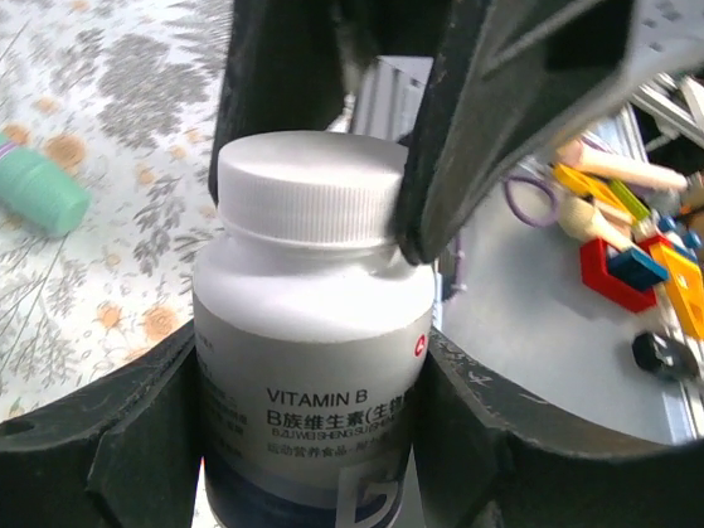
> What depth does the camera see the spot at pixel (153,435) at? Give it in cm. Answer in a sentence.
In this image, the depth of the spot at pixel (153,435) is roughly 8.9 centimetres.
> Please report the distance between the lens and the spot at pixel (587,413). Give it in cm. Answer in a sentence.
From the lens, the spot at pixel (587,413) is about 60.4 centimetres away.
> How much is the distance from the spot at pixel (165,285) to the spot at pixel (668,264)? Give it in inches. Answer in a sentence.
The real-world distance between the spot at pixel (165,285) and the spot at pixel (668,264) is approximately 26.5 inches.
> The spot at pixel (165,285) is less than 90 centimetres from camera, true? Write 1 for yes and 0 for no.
1
